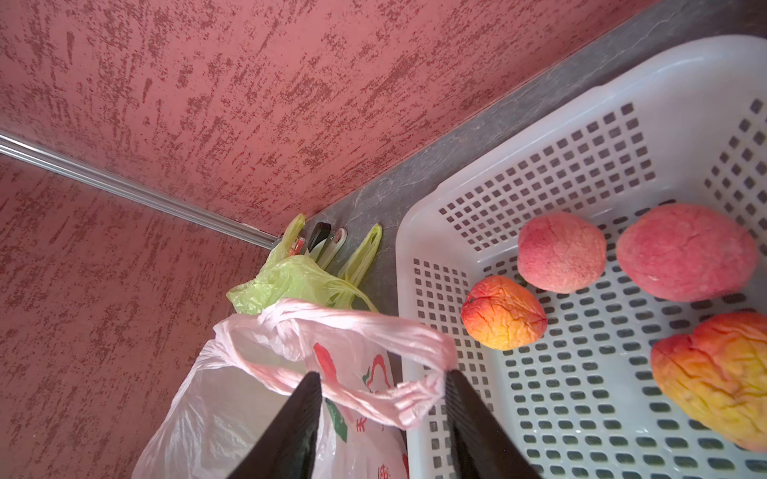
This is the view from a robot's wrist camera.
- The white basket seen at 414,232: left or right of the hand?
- Confirmed: right.
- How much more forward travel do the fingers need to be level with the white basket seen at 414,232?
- Still 20.0 centimetres.
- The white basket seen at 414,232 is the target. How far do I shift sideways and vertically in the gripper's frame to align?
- Move 3.7 centimetres to the right and 4.0 centimetres down.
